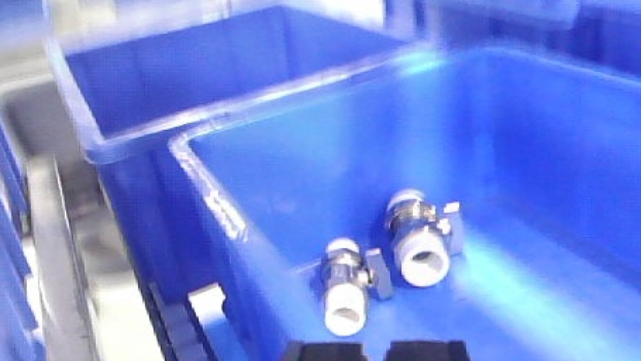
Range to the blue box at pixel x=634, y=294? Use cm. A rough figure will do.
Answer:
Its depth is about 52 cm.
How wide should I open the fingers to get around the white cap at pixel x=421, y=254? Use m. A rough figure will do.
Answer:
Around 0.04 m across.
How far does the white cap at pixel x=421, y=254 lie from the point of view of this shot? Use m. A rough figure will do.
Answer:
It's about 0.57 m away.
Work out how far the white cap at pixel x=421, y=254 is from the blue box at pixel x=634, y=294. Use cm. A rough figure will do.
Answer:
Straight line: 16 cm.
